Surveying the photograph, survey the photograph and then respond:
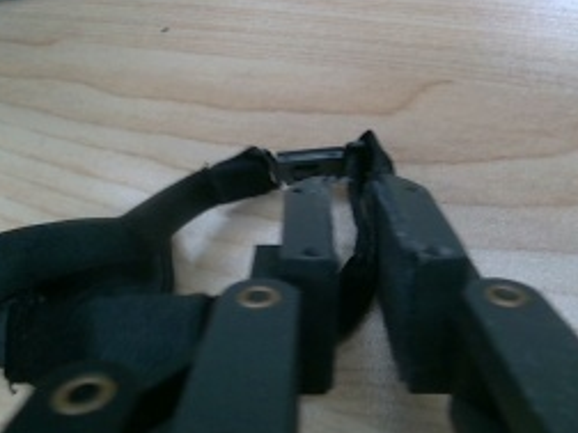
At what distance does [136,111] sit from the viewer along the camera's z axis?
0.152 metres

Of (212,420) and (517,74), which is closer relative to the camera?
(212,420)

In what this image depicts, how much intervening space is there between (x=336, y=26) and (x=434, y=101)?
0.137ft

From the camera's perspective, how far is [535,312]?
0.219 ft

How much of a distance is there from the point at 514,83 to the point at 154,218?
0.308 ft

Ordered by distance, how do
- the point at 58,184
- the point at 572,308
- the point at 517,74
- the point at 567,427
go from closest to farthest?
the point at 567,427 → the point at 572,308 → the point at 517,74 → the point at 58,184

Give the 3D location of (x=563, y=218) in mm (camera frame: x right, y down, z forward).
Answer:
(60, 1, 106)

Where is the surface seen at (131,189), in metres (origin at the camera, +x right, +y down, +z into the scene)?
(-0.043, -0.008, 0.139)

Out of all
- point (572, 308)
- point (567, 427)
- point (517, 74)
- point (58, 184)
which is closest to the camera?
point (567, 427)

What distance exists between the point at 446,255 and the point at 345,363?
0.038m

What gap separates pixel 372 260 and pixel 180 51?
10.3 cm

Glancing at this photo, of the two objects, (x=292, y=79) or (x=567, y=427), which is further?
(x=292, y=79)

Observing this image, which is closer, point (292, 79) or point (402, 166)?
point (402, 166)

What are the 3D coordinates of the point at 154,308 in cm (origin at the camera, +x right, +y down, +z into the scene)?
(-2.0, 1.4, 7.6)

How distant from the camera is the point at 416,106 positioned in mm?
128

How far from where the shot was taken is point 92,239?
0.313ft

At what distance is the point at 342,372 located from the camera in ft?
0.343

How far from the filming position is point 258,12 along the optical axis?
15.8 centimetres

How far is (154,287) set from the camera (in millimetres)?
100

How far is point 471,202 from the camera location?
0.370 feet

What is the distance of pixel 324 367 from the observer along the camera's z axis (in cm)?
7.9

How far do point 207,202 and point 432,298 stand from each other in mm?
53

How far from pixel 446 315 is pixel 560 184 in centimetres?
5.6
